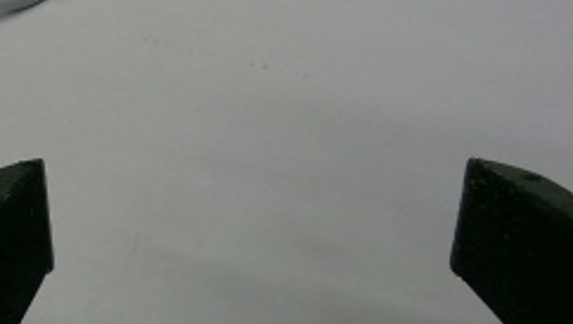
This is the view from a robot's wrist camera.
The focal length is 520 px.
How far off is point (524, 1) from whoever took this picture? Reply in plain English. Roughly 0.212 m.
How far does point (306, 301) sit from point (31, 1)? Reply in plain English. Looks like 0.174 m.
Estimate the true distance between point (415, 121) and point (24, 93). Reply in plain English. Estimated: 0.139 m.
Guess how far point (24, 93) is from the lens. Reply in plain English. I'd estimate 0.179 m.
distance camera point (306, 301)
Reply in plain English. I'd say 0.135 m.
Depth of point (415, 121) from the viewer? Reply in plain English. 0.173 m, roughly.
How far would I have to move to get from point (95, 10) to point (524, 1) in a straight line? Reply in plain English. ~0.171 m
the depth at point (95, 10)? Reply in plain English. About 0.209 m.
